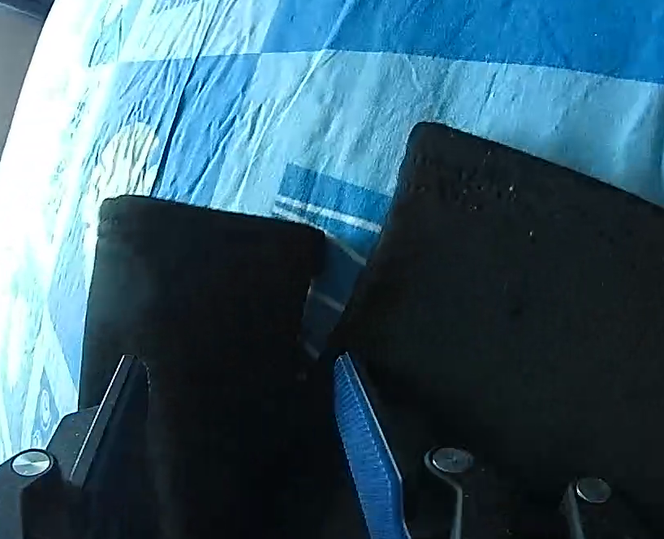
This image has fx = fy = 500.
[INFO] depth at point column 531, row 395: 4 inches
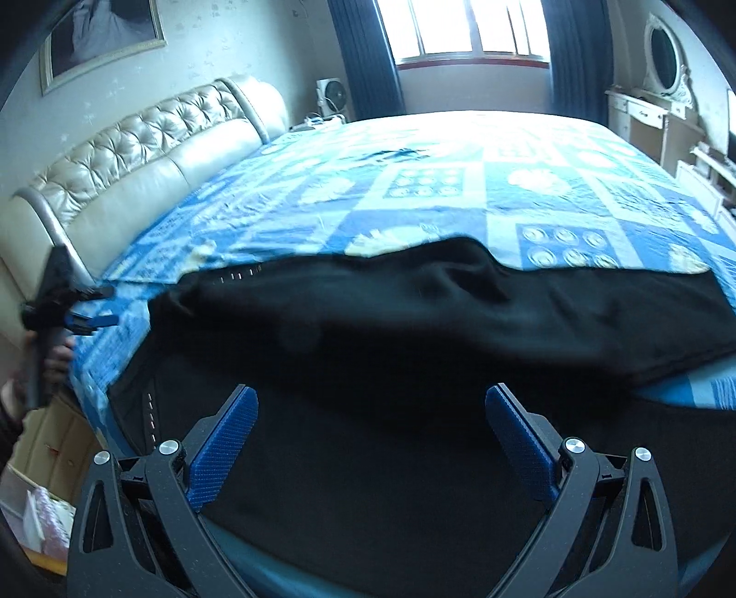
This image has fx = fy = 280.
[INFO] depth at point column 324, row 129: 50 inches
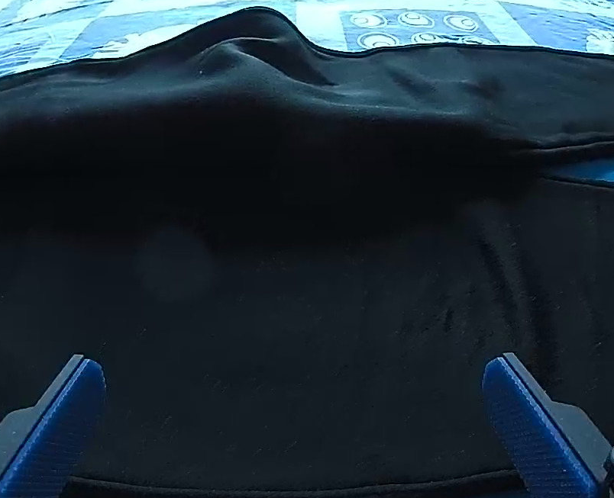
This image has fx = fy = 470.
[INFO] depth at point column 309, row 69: 11 inches
